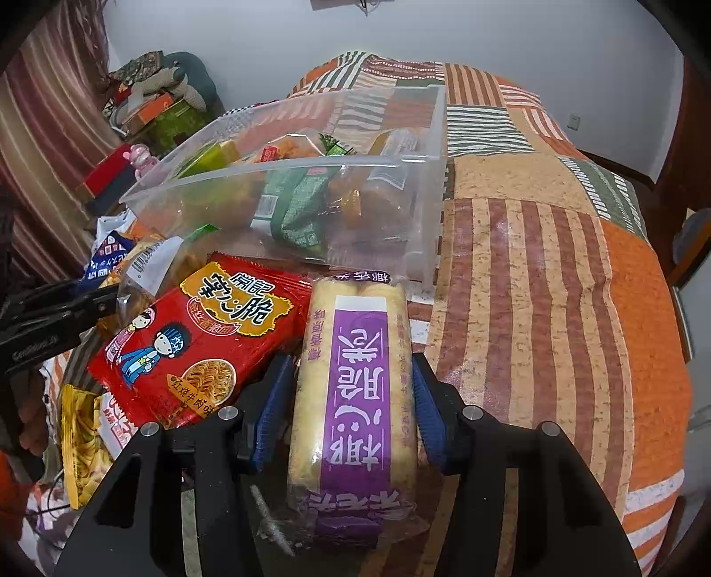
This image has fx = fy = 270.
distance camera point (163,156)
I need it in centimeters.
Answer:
Looks like 117.7 cm.
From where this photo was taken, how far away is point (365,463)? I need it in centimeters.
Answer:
Approximately 7.4 cm.
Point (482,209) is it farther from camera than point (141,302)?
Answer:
Yes.
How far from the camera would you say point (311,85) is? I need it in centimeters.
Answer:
The depth is 47.2 cm.
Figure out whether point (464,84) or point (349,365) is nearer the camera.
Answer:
Point (349,365) is nearer the lens.
